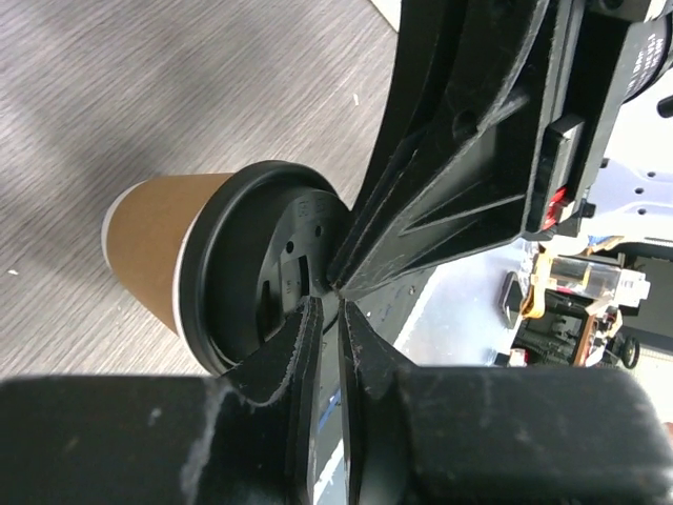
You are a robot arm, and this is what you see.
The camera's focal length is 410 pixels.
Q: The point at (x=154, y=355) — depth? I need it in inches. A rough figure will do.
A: The distance from the camera to the point at (x=154, y=355) is 9 inches.
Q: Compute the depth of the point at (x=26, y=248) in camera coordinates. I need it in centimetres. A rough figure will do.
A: Looking through the camera, the point at (x=26, y=248) is about 17 centimetres away.
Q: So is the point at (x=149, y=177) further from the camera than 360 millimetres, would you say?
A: No.
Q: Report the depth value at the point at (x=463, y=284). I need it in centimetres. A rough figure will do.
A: From where the picture was taken, the point at (x=463, y=284) is about 59 centimetres away.
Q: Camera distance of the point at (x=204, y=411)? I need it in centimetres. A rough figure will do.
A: Measured from the camera, the point at (x=204, y=411) is 3 centimetres away.
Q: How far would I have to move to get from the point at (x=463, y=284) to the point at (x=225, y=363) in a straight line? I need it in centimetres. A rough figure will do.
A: The segment joining the point at (x=463, y=284) and the point at (x=225, y=363) has a length of 50 centimetres.
